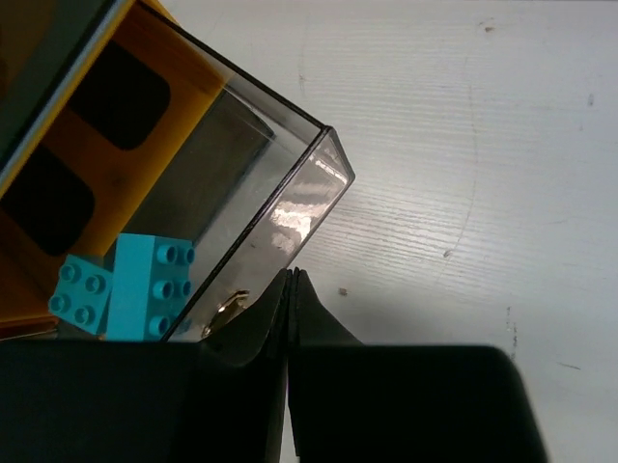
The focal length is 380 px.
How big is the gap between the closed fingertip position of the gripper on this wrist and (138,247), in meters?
0.071

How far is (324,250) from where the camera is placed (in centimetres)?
26.7

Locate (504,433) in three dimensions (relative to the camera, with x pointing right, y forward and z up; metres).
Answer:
(0.015, 0.029, -0.015)

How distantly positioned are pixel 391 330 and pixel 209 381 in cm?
22.6

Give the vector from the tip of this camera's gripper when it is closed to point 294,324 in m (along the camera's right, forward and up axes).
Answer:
(0.003, -0.057, -0.005)

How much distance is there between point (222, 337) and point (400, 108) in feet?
0.751

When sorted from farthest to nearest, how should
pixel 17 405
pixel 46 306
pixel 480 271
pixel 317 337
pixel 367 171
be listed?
1. pixel 367 171
2. pixel 480 271
3. pixel 46 306
4. pixel 317 337
5. pixel 17 405

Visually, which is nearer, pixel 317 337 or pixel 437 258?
pixel 317 337

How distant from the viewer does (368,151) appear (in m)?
0.267

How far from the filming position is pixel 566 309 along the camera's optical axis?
228 mm

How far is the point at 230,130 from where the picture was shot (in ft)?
0.766

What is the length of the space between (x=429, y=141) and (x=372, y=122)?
4.2cm

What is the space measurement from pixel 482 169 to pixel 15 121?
0.246m

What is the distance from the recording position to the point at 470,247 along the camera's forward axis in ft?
0.802

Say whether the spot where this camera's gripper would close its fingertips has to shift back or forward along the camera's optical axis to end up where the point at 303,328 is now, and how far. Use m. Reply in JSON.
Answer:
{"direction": "back", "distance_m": 0.061}

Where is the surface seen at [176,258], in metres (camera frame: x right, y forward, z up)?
(-0.061, 0.173, -0.009)

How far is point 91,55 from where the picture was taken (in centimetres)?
13.4

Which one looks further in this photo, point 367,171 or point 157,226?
point 367,171

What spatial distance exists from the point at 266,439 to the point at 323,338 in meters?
0.023

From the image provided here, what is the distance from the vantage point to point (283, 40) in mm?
291

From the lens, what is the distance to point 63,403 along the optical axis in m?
0.031

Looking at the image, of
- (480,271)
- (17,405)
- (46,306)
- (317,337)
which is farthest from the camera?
(480,271)

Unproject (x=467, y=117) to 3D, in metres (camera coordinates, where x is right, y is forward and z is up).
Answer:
(0.107, 0.253, 0.081)

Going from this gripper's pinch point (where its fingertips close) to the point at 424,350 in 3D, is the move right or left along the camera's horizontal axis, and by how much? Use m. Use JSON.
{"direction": "right", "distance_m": 0.017}

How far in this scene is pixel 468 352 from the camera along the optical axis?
34mm

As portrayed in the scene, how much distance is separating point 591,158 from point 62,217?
321 millimetres

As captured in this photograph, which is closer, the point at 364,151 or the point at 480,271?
the point at 480,271
